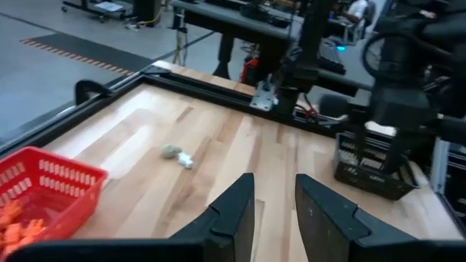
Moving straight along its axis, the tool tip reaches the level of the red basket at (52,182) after 7.8 in.
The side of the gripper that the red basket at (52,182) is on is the left.
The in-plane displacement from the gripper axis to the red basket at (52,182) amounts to 10.6 in left and 4.4 in down.
